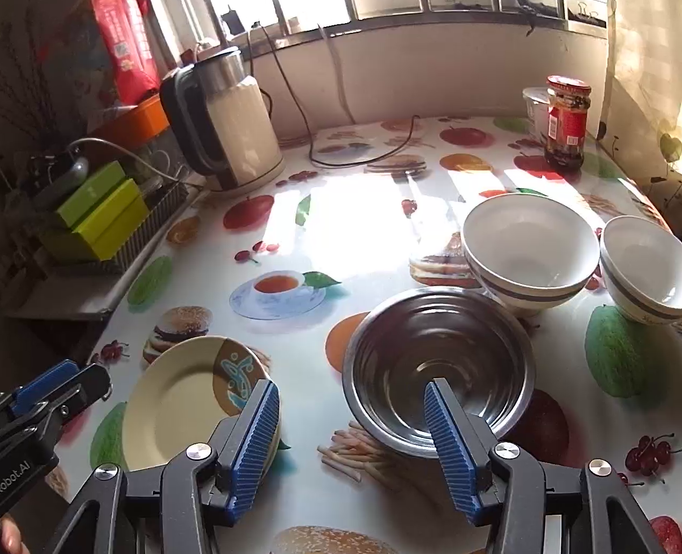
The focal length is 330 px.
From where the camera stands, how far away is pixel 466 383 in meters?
0.22

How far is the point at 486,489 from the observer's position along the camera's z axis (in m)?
0.06

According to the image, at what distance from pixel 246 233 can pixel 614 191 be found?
0.52 meters

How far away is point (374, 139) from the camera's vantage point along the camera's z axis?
1.857ft

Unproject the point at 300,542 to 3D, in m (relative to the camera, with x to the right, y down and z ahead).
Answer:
(-0.028, 0.176, 0.168)

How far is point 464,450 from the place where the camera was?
6.9 cm

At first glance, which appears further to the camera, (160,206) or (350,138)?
(350,138)

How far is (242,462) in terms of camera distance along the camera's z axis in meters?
0.07

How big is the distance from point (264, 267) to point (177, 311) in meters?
0.12

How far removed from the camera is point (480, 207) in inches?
9.99

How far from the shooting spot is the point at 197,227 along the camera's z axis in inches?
19.14

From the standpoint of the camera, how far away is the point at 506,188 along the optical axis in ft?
1.25

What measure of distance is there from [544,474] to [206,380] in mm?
259

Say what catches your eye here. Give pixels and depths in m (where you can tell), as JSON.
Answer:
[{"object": "larger white bowl", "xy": [530, 253], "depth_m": 0.246}, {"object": "steel bowl", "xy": [439, 368], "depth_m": 0.238}, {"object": "smaller white bowl", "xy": [651, 269]}]

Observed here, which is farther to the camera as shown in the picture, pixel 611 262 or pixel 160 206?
pixel 160 206

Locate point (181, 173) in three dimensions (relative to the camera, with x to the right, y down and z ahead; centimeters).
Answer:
(-35.7, -23.7, 66.0)

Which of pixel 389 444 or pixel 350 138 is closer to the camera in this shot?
pixel 389 444

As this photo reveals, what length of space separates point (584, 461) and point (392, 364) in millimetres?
166
